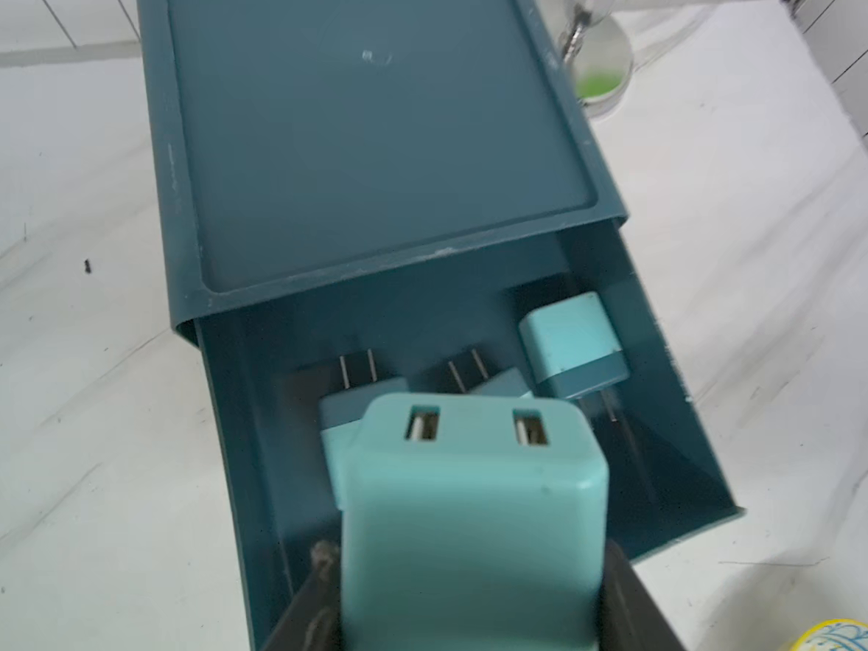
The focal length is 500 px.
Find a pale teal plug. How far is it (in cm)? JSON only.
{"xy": [474, 514], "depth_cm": 7.0}
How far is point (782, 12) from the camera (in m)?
0.636
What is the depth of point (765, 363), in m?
0.456
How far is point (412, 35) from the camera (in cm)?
23.8
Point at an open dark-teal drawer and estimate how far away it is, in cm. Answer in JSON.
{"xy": [673, 405], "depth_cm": 22.5}
